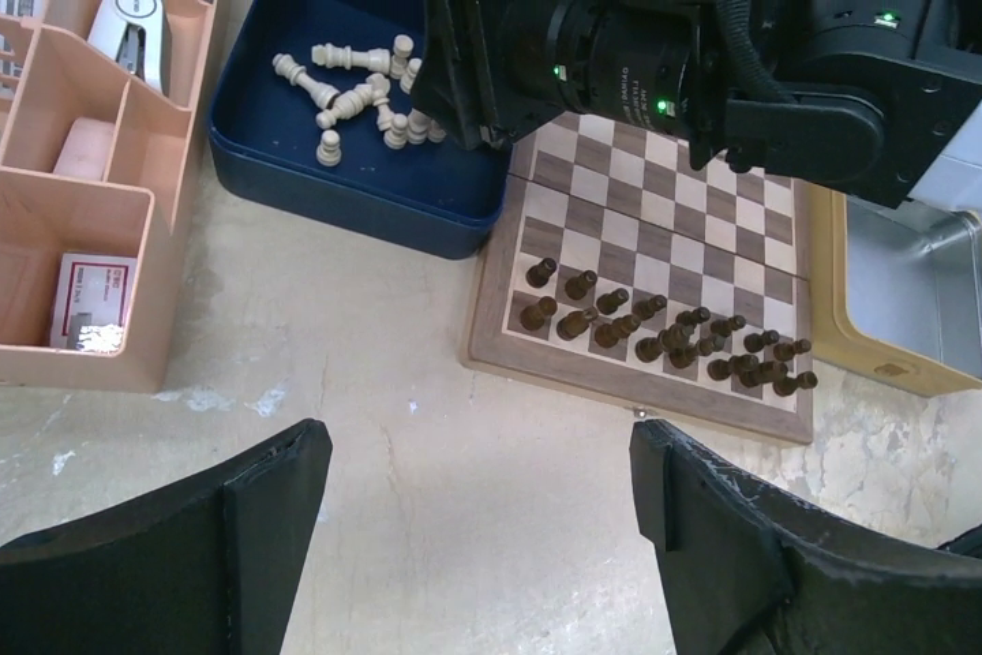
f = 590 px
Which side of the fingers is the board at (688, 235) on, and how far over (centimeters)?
Right: 14.7 centimeters
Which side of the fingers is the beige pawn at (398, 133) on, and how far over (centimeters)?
Left: 7.7 centimeters
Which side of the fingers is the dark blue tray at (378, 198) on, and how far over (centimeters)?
Left: 7.8 centimeters
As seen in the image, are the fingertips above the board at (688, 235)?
No
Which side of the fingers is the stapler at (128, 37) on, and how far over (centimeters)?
Left: 21.7 centimeters
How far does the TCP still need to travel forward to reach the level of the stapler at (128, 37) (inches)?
10.7 inches
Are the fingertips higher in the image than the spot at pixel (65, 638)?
Yes
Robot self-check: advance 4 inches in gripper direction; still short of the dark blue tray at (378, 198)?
Yes
